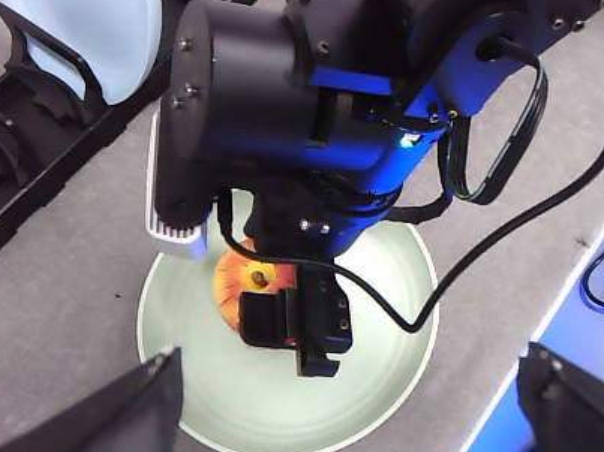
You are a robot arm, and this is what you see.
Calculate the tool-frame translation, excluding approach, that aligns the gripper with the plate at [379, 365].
18mm to the right, then 166mm down
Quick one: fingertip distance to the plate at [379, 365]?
316mm
